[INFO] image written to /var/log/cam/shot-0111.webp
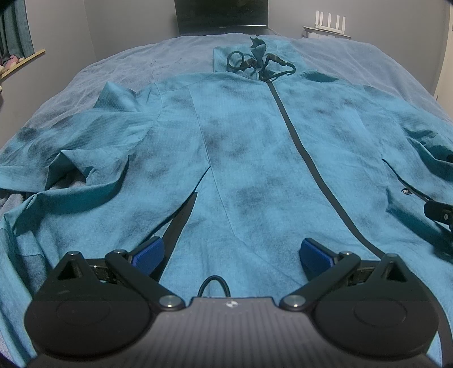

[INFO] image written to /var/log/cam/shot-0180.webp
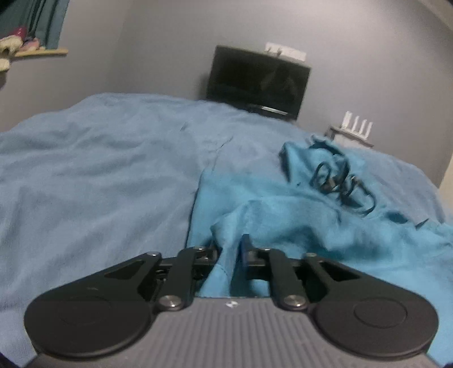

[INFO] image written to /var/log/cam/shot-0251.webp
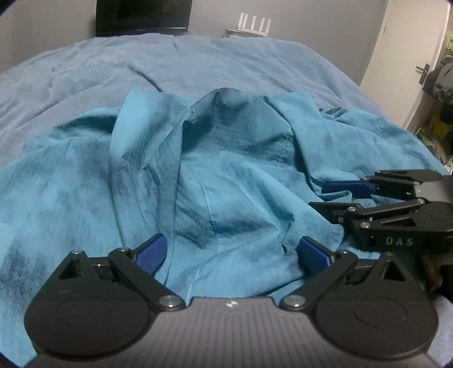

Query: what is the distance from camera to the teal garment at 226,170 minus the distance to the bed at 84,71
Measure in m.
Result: Around -0.179 m.
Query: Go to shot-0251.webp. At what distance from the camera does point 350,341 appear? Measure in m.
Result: Around 0.039 m.
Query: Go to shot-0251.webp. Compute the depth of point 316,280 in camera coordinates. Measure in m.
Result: Around 0.074 m.
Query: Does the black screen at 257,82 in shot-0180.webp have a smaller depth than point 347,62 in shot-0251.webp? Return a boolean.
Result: True
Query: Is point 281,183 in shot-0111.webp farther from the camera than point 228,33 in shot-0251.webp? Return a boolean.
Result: False
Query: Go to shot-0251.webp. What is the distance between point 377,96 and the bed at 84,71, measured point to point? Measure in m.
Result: Around 2.610 m.
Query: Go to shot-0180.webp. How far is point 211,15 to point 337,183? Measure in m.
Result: Around 1.907 m.
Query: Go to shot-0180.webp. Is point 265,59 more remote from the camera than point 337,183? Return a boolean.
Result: True
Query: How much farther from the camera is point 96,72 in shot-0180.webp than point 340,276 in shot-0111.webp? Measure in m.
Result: 1.451 m.
